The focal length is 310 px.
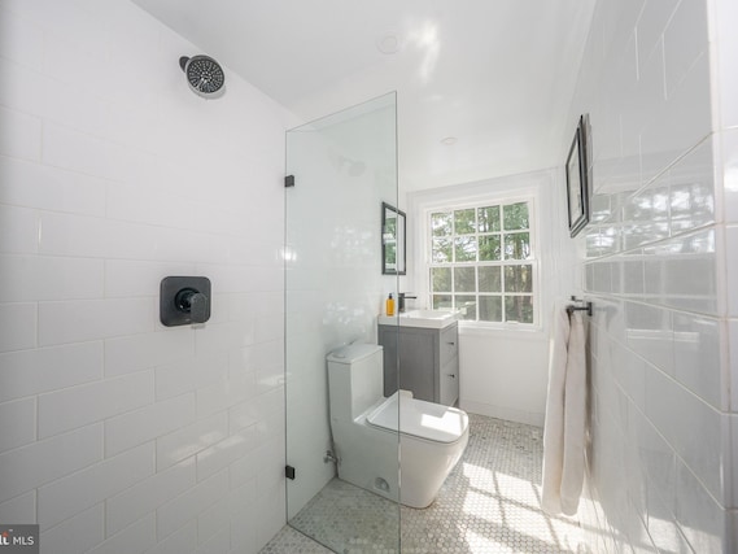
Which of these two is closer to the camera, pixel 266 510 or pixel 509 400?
pixel 266 510

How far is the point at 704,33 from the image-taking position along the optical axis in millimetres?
431

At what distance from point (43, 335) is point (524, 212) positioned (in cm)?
306

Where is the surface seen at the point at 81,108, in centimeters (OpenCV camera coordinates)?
(-86, -50, 89)

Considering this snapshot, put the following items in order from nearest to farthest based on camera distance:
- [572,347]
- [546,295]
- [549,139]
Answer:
[572,347], [549,139], [546,295]

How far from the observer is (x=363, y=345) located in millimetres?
1798

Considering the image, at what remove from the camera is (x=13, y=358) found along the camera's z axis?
2.51 ft

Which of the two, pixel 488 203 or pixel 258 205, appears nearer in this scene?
pixel 258 205

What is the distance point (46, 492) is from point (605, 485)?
1693 millimetres

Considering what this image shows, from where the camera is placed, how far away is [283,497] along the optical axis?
155 centimetres

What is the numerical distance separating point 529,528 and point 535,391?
1.22 metres

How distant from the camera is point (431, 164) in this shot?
2443 mm

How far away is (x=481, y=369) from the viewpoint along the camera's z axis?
2798mm

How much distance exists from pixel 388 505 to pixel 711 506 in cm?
128

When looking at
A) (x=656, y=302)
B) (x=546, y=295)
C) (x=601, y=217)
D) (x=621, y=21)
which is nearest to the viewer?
(x=656, y=302)

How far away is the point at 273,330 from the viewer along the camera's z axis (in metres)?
1.51

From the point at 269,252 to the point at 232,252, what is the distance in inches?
8.0

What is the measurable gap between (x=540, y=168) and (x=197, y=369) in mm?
2805

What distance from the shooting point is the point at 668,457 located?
58 cm

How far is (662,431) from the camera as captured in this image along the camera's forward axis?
0.61 m

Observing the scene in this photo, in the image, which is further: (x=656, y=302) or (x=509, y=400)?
(x=509, y=400)

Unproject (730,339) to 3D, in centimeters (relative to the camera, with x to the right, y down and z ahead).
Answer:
(47, 8, 41)

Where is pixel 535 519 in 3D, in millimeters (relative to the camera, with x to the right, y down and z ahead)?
(867, 1269, 1615)
